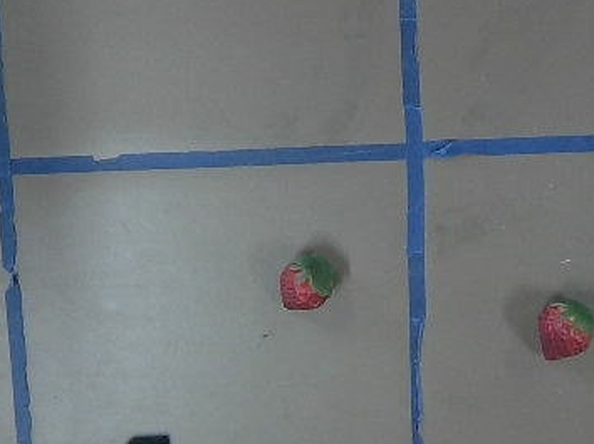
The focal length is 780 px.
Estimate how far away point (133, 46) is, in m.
0.455
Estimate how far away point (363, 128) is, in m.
0.458
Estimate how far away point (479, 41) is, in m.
0.453
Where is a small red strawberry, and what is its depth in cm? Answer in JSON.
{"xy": [566, 320], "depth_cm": 44.4}
